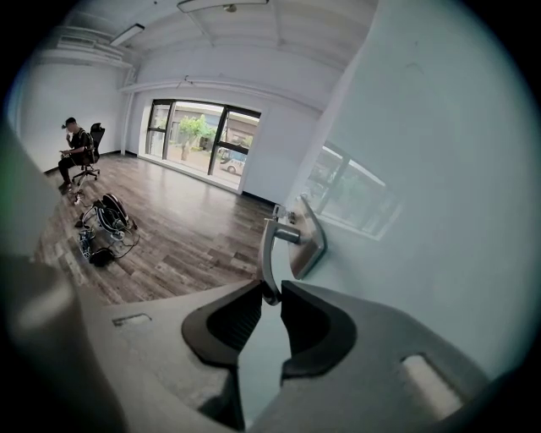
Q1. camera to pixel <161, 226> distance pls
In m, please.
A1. ~1.24 meters

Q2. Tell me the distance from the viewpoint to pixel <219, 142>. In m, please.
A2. ~2.54 meters

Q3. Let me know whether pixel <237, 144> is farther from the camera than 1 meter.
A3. yes

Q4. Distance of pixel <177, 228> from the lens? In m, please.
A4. ~1.33 meters

